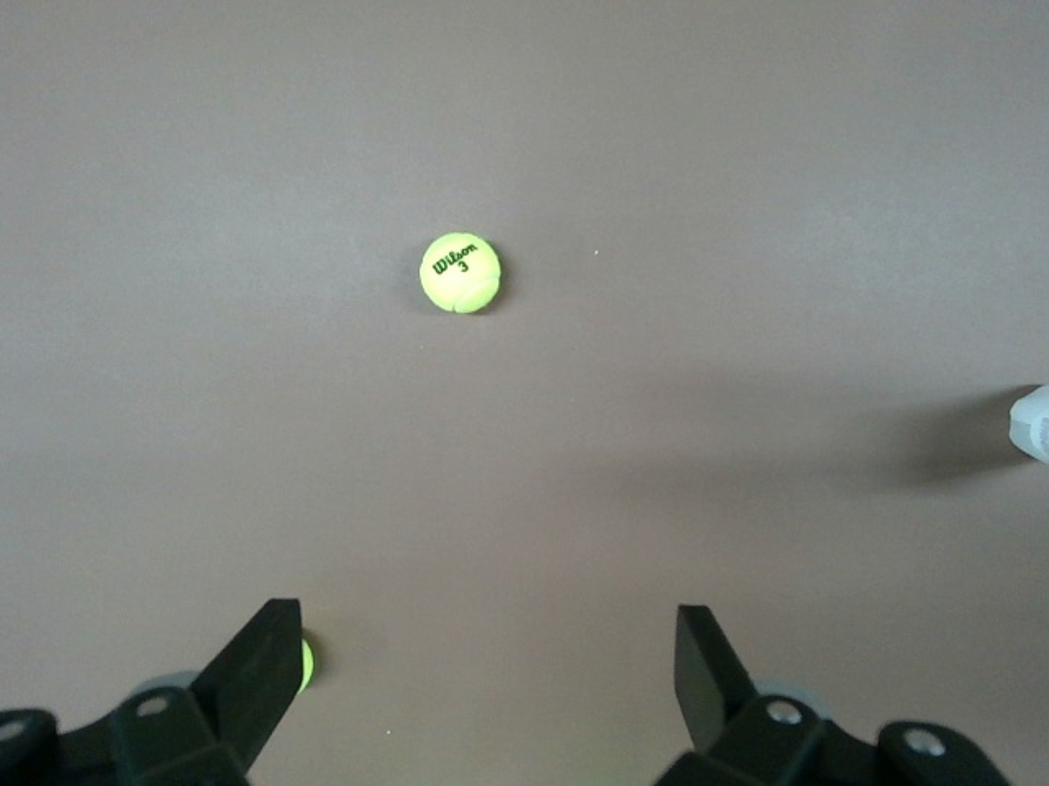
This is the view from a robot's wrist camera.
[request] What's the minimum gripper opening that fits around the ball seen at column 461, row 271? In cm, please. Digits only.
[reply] 6.8
